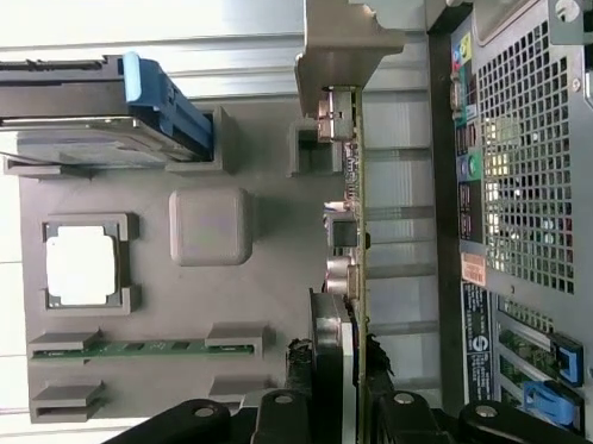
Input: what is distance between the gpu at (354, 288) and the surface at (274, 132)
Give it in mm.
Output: 186 mm.
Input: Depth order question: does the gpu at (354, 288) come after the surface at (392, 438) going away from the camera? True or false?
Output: True.
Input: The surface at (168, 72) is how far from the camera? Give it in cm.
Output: 31.8 cm.
